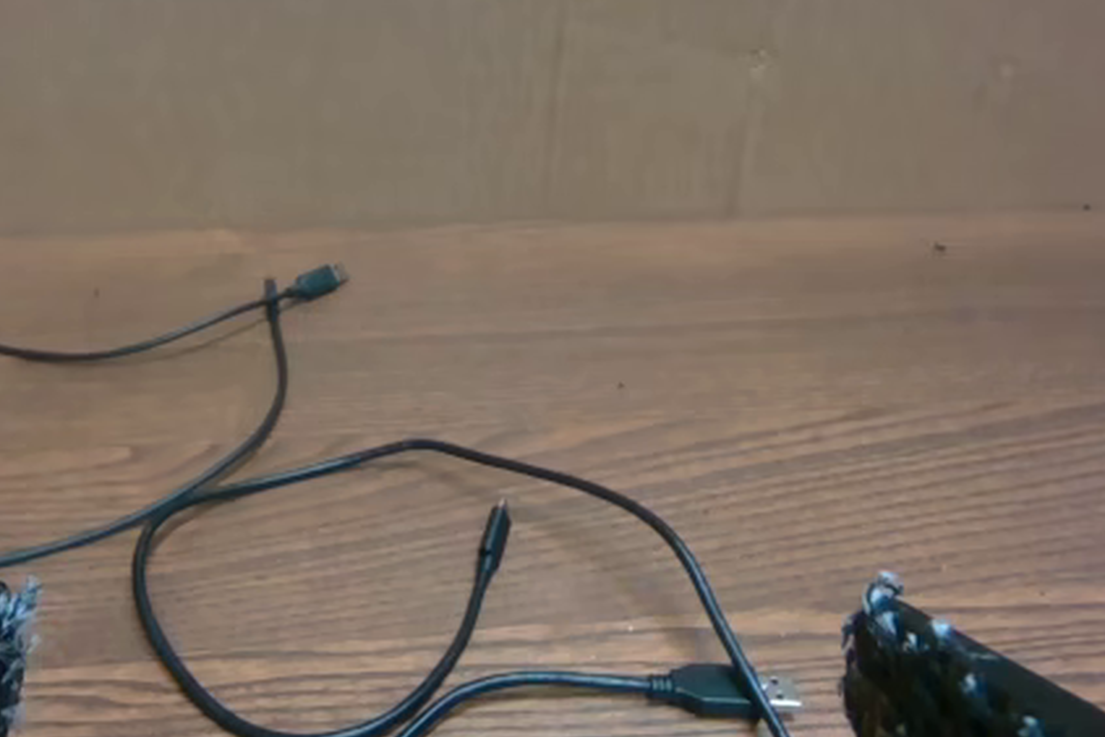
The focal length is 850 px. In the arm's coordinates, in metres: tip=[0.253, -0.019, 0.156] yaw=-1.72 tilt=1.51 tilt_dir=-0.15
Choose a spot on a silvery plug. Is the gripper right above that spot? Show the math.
Silvery plug: pixel (732, 696)
Where the gripper would land: below the picture
Gap right in the picture: about 0.099 m
Gap up in the picture: about 0.117 m
Picture right, in the arm's axes = (cos(yaw), sin(yaw)) = (cos(-1.72), sin(-1.72)) = (-0.149, -0.989)
Picture up, in the arm's axes = (-sin(yaw), cos(yaw)) = (0.989, -0.149)
Move = gap right * picture right + gap up * picture up = 0.099 * (-0.149, -0.989) + 0.117 * (0.989, -0.149) = (0.101, -0.115) m
New position = tip + move = (0.253, -0.019) + (0.101, -0.115) = (0.354, -0.134) m
Distance to move = sqrt(0.101^2 + (-0.115)^2) = 0.153 m
Lined up (within 0.02 m)? 0.153 >= 0.02, so no
